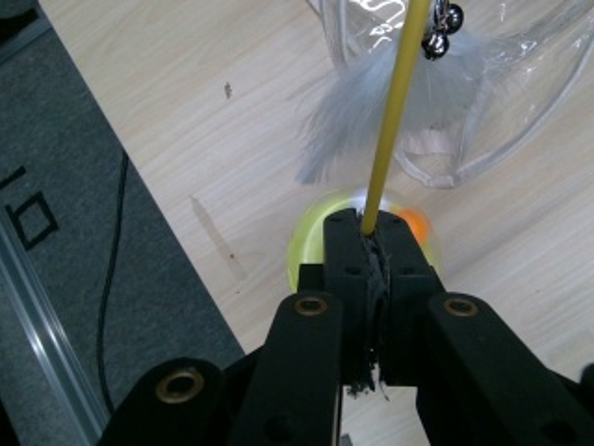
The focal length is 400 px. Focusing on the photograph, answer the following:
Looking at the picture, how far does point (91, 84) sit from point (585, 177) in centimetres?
45.5

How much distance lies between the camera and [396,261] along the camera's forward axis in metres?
0.091

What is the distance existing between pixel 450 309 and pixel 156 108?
0.375m

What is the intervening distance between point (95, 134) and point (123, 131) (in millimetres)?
821

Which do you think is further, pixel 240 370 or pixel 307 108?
pixel 307 108

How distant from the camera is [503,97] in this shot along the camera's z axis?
0.330 metres

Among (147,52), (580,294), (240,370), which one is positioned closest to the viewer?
(240,370)

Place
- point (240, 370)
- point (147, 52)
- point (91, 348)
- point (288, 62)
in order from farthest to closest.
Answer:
point (91, 348)
point (147, 52)
point (288, 62)
point (240, 370)

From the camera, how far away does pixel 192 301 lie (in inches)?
39.97

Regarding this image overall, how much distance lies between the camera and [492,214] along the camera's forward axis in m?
0.324

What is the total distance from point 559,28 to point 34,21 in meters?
1.336

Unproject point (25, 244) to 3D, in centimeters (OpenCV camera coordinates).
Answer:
(-71.8, 5.7, 111.7)

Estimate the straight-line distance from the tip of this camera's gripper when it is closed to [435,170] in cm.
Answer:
24.9

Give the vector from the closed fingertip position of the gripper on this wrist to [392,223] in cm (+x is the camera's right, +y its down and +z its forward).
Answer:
(1.2, -0.7, 1.3)

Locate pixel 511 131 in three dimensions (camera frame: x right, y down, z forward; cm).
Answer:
(18.1, -7.8, 32.7)

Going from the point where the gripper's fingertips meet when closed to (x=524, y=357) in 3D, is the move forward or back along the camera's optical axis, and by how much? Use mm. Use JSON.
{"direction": "back", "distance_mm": 55}

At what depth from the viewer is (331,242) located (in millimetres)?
108

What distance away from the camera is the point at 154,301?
3.397ft

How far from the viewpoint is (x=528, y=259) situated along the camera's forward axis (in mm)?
316

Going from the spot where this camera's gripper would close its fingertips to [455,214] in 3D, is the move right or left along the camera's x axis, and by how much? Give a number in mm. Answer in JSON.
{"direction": "right", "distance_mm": 116}

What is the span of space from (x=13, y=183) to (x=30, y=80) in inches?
11.32

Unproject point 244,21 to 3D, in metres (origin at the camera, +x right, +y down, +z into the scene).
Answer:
(-0.049, -0.189, 0.380)

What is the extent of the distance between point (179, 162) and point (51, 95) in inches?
39.24

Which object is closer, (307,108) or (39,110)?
(307,108)

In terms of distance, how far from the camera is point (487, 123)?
331 mm

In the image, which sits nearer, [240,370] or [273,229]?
[240,370]

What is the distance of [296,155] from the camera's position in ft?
1.180
